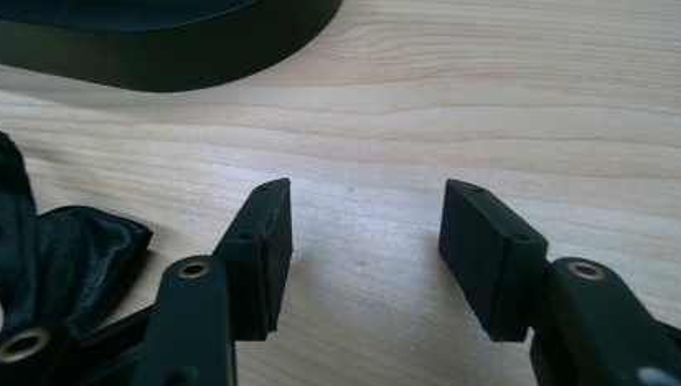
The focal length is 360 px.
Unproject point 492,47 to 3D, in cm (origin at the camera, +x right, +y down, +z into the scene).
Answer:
(6.5, -6.3, 15.4)

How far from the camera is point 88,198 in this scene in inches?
5.10

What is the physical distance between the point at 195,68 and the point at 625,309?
0.15 metres

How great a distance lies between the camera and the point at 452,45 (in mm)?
156

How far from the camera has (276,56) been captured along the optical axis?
0.15 metres

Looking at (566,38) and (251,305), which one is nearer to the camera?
(251,305)

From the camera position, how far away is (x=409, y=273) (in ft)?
0.36

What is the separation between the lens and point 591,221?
0.11 metres

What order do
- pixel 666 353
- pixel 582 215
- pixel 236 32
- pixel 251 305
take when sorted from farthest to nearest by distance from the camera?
pixel 236 32, pixel 582 215, pixel 251 305, pixel 666 353

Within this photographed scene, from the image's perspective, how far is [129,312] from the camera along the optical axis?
0.353ft

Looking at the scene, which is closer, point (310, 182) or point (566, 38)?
point (310, 182)

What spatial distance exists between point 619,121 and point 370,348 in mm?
121

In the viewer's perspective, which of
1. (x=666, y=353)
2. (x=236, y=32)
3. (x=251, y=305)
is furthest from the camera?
(x=236, y=32)

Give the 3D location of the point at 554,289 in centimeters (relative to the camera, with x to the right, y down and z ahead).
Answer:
(3.7, 1.7, 6.1)

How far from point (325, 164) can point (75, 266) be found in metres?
0.08

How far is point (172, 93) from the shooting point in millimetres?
153

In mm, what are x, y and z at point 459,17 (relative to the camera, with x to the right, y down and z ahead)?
(55, -81, 165)

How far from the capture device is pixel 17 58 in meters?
0.16

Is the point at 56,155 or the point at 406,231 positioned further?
the point at 56,155

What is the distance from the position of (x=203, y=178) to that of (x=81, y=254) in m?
0.04

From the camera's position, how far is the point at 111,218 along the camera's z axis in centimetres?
11.0

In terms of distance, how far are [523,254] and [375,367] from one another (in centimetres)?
5.3

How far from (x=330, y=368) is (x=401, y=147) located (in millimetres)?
77
